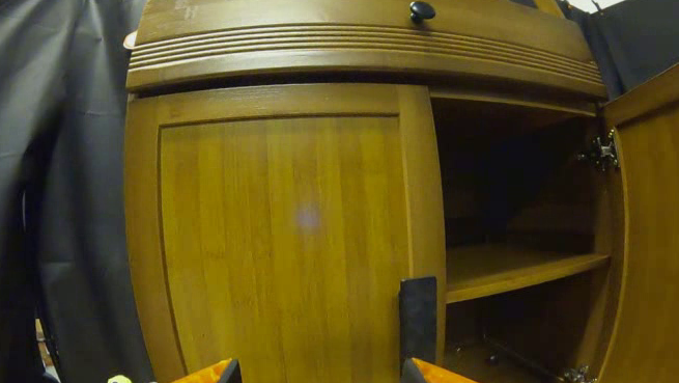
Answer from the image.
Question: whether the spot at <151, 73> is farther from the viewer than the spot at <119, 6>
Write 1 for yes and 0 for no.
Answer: 0

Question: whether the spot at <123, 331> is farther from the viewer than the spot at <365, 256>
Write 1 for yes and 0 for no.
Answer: 1

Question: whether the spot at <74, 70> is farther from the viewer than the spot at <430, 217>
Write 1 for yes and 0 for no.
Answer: 1

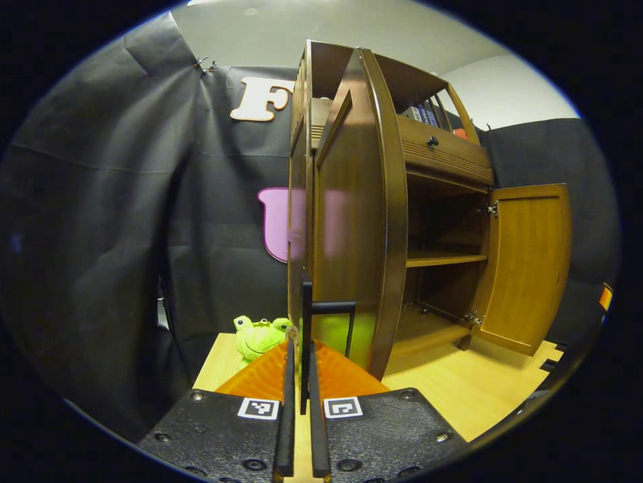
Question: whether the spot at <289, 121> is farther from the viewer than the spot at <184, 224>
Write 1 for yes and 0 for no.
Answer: 1

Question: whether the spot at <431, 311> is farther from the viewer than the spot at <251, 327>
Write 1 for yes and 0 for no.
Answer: 1

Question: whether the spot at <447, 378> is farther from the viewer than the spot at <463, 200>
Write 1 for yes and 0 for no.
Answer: 0

